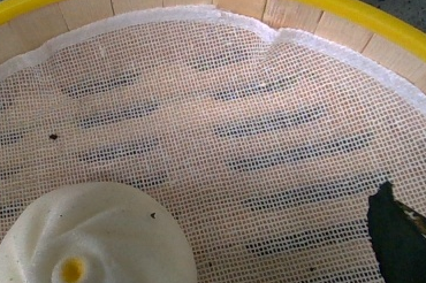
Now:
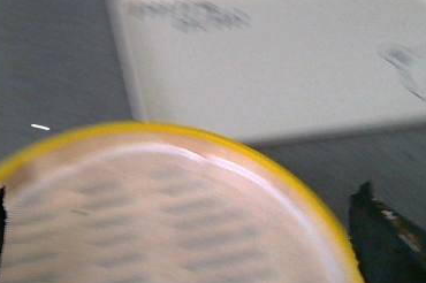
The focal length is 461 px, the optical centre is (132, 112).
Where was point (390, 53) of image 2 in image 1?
out of view
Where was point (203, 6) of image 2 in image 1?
out of view
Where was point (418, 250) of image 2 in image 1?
on the gripper
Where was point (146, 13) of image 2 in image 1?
out of view
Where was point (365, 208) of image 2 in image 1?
on the gripper
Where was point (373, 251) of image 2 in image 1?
on the gripper
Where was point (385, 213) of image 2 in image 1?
on the gripper
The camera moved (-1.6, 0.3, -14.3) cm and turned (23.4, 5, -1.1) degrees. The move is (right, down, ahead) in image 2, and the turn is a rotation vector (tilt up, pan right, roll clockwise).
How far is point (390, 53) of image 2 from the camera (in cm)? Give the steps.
Same point in image 1: out of view, so can't triangulate
Estimated depth ≈ 49.5 cm
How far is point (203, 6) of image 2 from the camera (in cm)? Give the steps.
Same point in image 1: out of view, so can't triangulate
Estimated depth ≈ 60.2 cm
